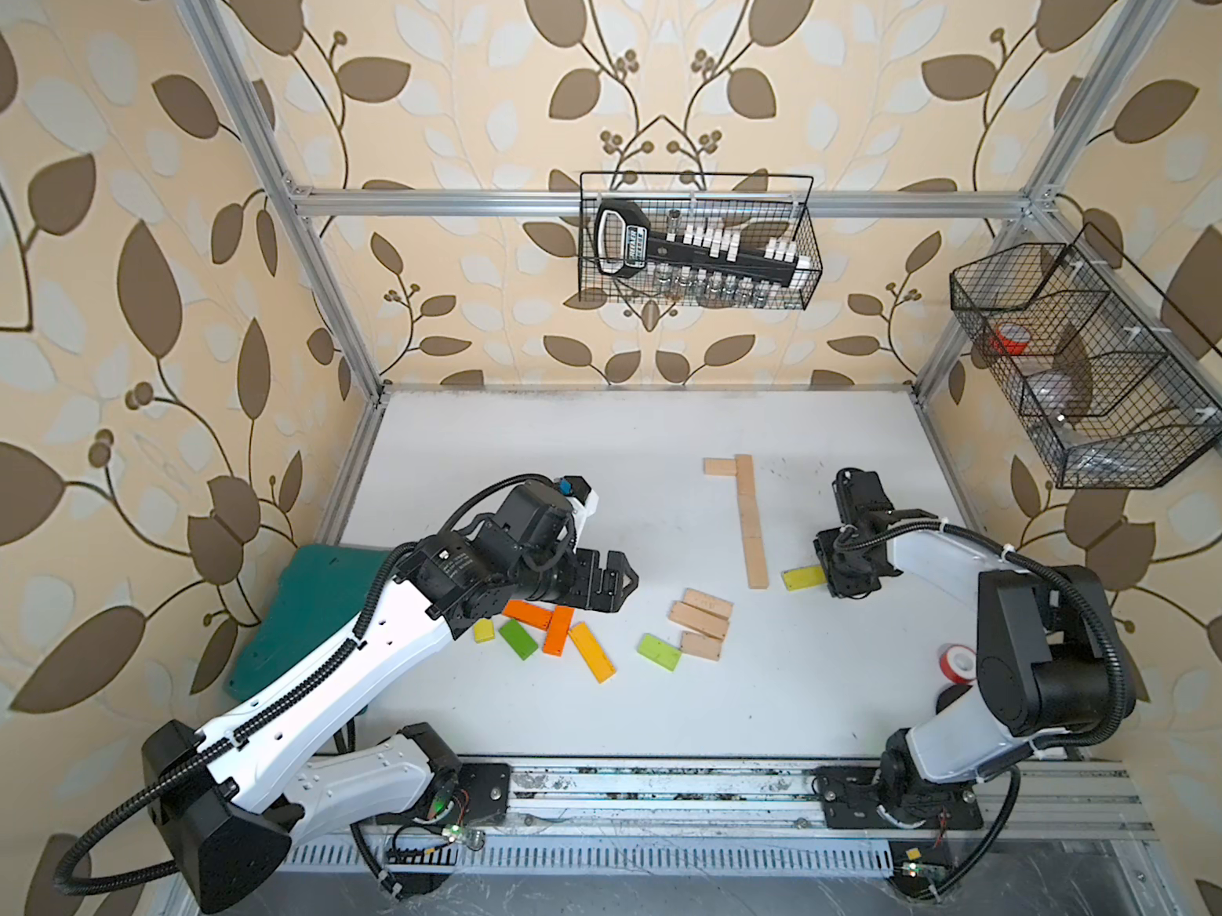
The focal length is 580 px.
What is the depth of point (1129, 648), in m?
0.78
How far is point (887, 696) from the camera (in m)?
0.85
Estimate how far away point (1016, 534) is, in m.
0.98
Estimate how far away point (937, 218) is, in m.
0.97
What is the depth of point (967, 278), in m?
0.87
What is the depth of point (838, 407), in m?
1.20
